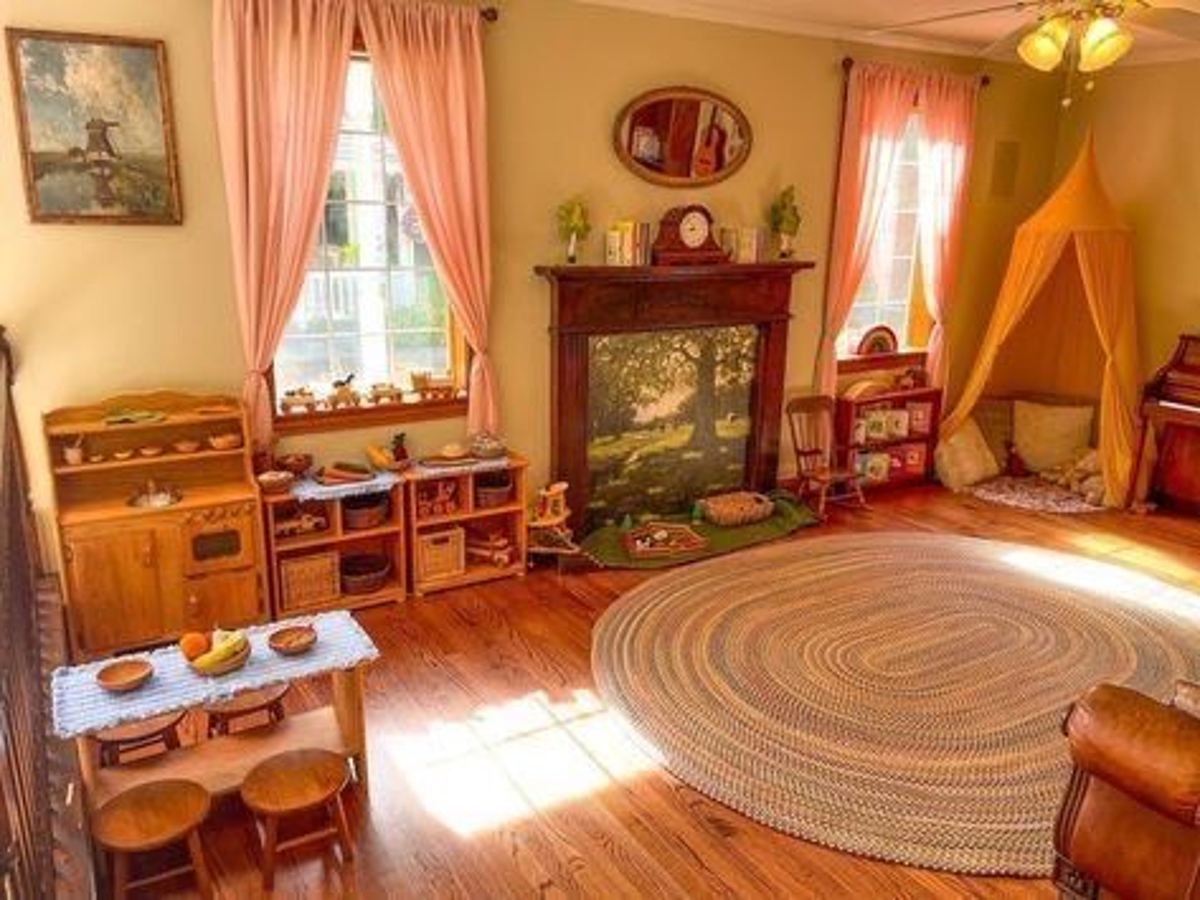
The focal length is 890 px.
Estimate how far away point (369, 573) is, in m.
4.488
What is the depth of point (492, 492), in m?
4.738
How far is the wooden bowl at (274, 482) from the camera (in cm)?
413.7
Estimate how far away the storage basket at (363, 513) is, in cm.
441.0
